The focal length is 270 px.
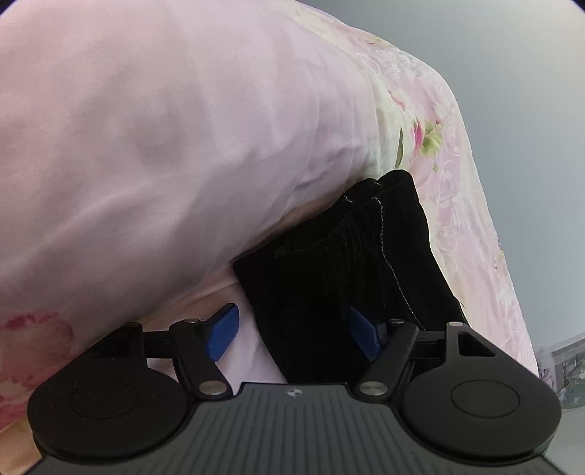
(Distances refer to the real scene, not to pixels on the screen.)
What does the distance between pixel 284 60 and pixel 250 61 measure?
0.03 metres

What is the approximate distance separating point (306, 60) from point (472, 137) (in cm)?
149.4

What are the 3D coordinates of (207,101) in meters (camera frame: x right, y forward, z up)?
(-0.026, 0.071, 0.043)

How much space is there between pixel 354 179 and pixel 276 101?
0.336 ft

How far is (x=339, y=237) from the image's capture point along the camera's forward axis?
165 millimetres

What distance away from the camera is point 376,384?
6.2 cm

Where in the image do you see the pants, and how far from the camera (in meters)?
(347, 263), 0.167 meters

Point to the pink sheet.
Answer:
(165, 128)

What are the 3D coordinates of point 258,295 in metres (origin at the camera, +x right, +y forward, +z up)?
(-0.019, 0.152, -0.029)

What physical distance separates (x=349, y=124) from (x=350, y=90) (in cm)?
2.7

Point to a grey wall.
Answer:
[530, 109]

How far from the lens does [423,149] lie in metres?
0.36

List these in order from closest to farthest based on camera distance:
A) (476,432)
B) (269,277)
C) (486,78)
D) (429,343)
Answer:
(476,432) < (429,343) < (269,277) < (486,78)

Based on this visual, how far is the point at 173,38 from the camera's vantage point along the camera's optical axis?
0.185 ft

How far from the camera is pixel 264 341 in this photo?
0.502 ft

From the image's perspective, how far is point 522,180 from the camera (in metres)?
1.02

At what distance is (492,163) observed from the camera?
1.11 m

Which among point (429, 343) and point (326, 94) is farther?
point (326, 94)

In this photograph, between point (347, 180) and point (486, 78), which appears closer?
point (347, 180)

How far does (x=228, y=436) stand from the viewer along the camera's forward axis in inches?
1.76
